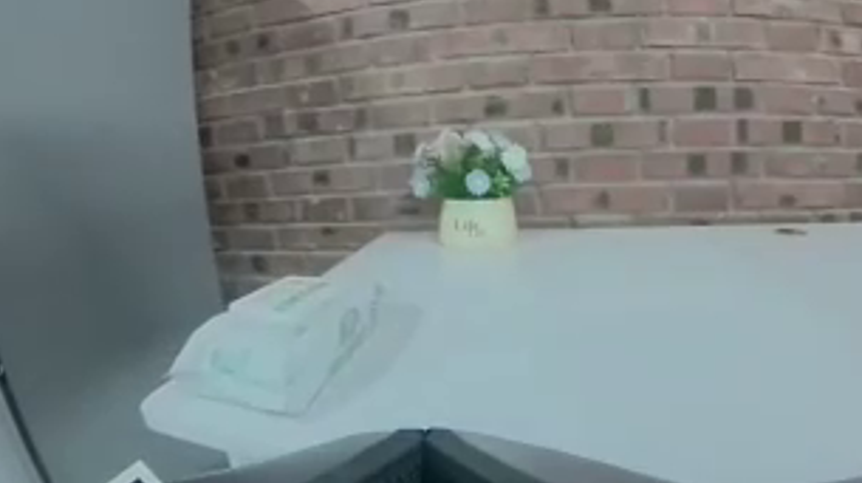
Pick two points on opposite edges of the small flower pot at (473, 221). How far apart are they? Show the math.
Physical size ≈ 11.9 cm
Edge pixels: (439, 223), (515, 223)
Size in pixels = 515 - 439 = 76 px
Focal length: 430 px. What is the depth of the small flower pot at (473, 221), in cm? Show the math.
Depth = focal length × physical size / size in pixels = 430 × 11.9 / 76 = 67.3 cm
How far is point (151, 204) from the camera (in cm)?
66.9
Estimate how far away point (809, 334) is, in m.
0.296
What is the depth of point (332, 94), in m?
0.792
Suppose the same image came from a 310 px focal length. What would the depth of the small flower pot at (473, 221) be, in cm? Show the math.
Depth = focal length × physical size / size in pixels = 310 × 11.9 / 76 = 48.5 cm
